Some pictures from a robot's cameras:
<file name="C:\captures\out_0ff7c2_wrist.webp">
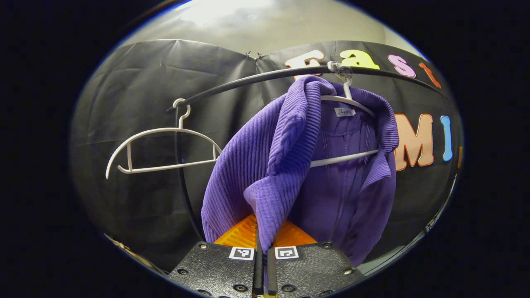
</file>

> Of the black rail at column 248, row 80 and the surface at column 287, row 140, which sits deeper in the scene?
the black rail at column 248, row 80
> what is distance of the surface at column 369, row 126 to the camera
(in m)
approx. 0.179 m
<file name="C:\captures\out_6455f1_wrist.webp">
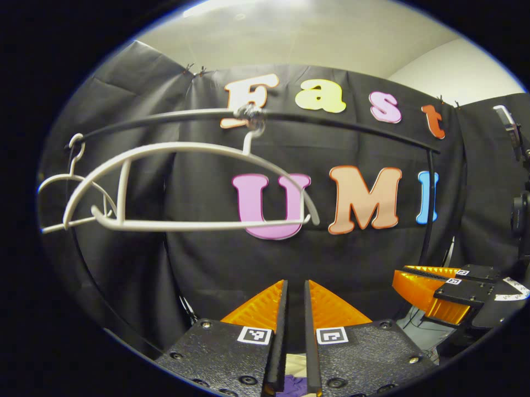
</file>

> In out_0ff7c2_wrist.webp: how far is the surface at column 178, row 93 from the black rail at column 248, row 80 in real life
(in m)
approx. 0.440 m
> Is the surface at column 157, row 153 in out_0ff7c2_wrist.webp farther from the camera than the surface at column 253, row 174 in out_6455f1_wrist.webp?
no
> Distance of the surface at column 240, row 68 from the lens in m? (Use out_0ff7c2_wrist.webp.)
approx. 0.713 m
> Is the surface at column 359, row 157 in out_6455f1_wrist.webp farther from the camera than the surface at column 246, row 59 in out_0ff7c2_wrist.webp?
no
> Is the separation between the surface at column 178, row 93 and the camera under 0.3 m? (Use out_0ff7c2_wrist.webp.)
no
